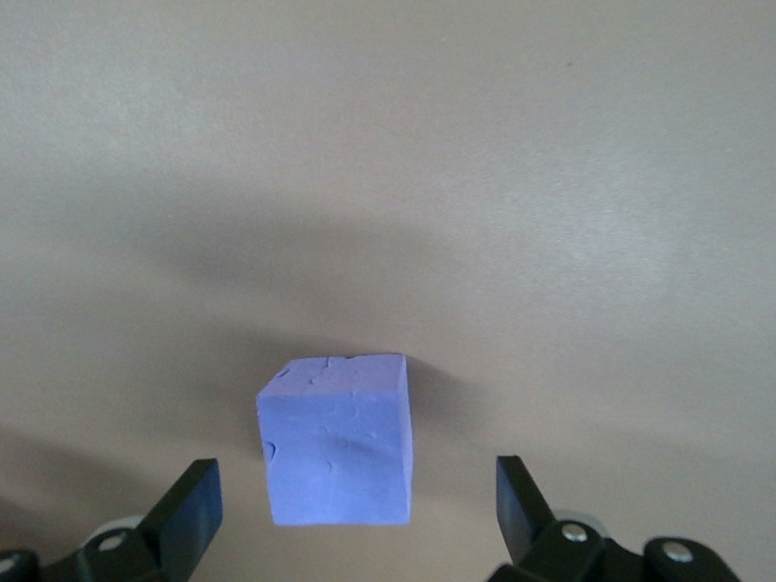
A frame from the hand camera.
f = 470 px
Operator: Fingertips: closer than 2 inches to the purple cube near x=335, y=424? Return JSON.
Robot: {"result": true}
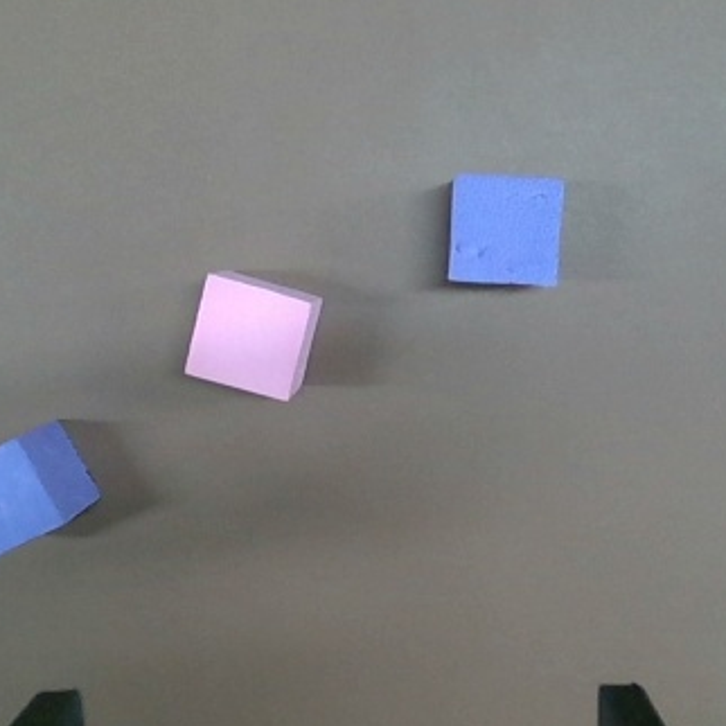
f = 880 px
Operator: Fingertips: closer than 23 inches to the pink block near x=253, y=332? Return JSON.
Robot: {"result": true}
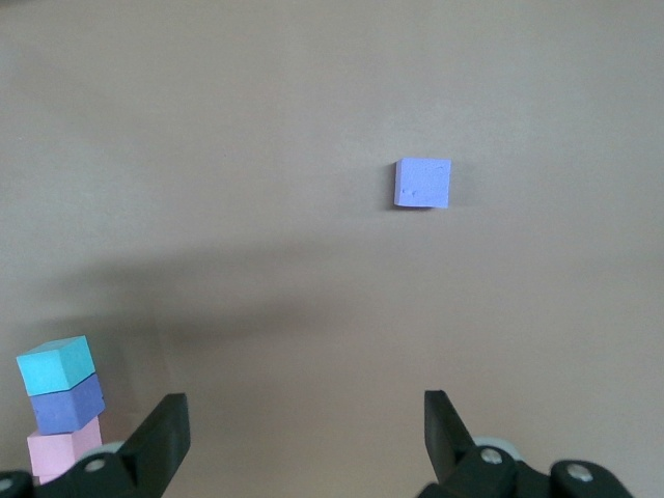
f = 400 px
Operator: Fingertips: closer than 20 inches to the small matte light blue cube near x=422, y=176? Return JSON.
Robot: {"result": true}
